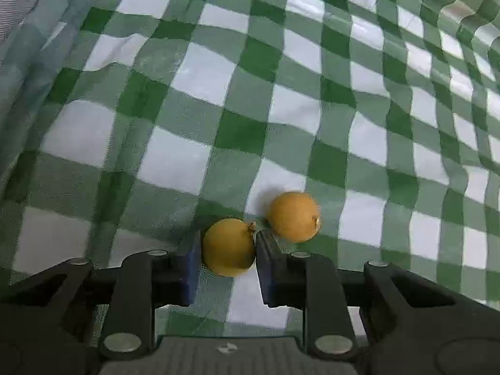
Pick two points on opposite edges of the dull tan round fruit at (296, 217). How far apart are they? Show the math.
Real size ≈ 2.8 cm
Endpoints: (276, 197), (314, 235)
Size in pixels = sqrt((314 - 276)^2 + (235 - 197)^2) = 54 px
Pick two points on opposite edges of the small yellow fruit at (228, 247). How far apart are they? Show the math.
Real size ≈ 2.5 cm
Endpoints: (228, 218), (228, 276)
Size in pixels = 276 - 218 = 58 px
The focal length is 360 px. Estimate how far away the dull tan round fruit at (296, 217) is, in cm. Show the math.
Distance from the camera = focal length * real size / size in pixels = 360 * 2.8 / 54 = 18.7 cm
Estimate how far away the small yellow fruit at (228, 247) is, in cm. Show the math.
Distance from the camera = focal length * real size / size in pixels = 360 * 2.5 / 58 = 15.5 cm
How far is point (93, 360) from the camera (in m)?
0.054
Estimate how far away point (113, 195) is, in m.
0.164
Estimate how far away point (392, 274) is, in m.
0.086
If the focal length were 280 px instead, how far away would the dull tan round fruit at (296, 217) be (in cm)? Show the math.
Distance from the camera = focal length * real size / size in pixels = 280 * 2.8 / 54 = 14.5 cm
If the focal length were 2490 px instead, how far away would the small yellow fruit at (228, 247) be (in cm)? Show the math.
Distance from the camera = focal length * real size / size in pixels = 2490 * 2.5 / 58 = 107.3 cm
